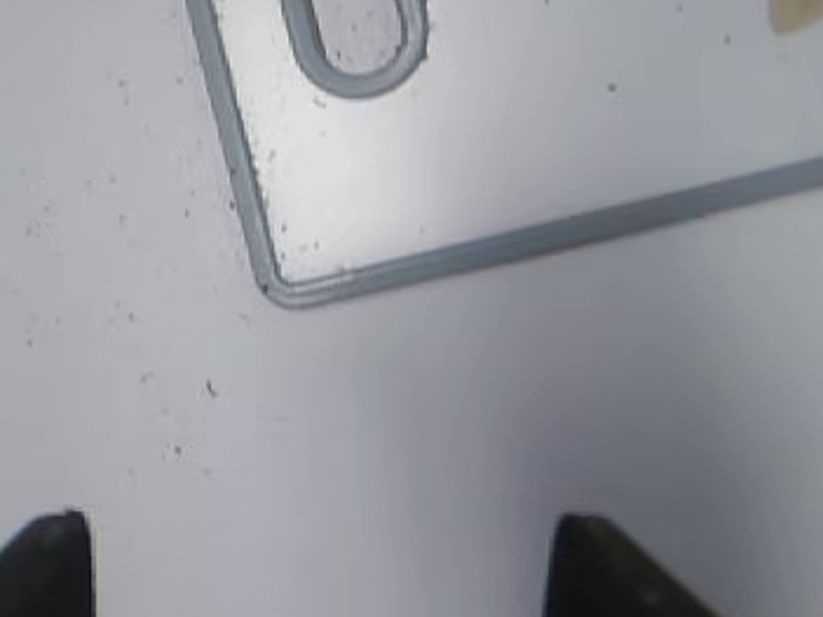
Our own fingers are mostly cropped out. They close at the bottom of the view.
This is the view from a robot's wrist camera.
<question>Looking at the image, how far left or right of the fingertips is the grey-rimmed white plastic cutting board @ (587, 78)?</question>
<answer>Right 80 millimetres</answer>
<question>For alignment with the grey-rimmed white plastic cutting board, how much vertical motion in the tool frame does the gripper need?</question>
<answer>Up 15 millimetres</answer>
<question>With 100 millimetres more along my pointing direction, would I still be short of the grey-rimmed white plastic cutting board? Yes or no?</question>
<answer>Yes</answer>
